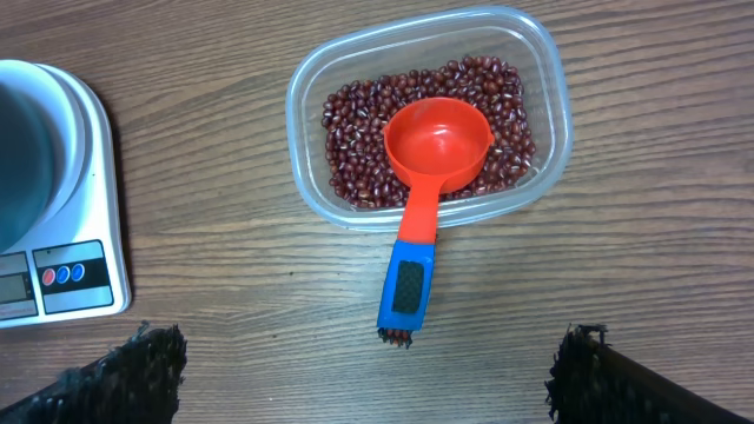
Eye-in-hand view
Does the orange scoop at (438, 140) appear on the left or right relative to the tool tip?
Confirmed: right.

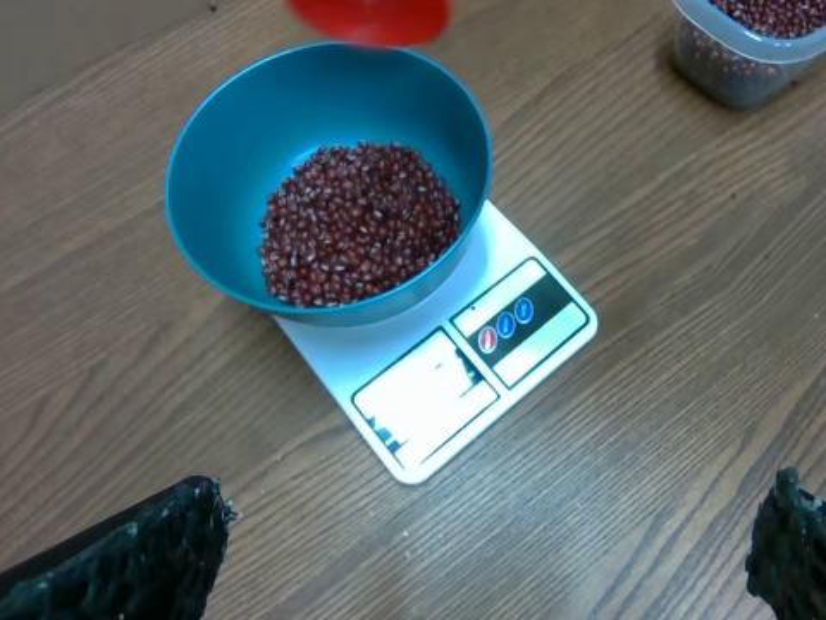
Does the tub at (771, 42) appear on the left or right relative to the tool tip?
Confirmed: right.

